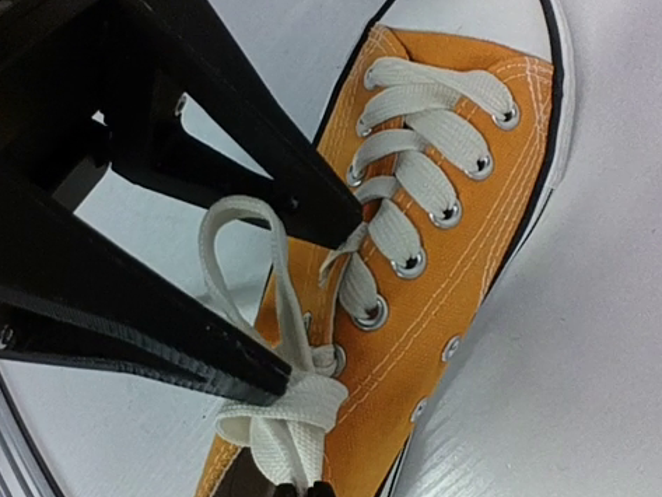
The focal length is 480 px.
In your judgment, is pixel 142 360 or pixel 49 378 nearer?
pixel 142 360

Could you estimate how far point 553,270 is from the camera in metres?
0.16

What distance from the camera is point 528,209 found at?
137 mm

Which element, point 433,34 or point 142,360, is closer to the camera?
point 142,360

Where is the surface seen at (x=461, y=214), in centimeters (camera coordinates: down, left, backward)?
(-0.9, -3.5, -12.7)

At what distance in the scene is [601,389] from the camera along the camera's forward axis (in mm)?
146

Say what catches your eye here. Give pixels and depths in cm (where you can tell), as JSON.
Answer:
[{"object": "shoes", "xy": [463, 248], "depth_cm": 12.8}, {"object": "doubled white lace", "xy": [289, 430]}]

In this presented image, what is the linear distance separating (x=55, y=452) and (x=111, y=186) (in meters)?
0.17

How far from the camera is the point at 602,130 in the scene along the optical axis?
0.512 ft

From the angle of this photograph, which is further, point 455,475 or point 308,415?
point 455,475

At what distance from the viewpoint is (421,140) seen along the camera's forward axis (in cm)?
13.4

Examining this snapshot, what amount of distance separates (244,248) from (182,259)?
36 mm

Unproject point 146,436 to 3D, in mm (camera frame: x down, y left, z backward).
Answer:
(97, 95, -224)

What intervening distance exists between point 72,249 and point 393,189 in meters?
0.09

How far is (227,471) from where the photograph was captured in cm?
12.9

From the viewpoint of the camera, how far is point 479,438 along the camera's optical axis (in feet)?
0.53

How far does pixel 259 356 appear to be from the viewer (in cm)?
8.7
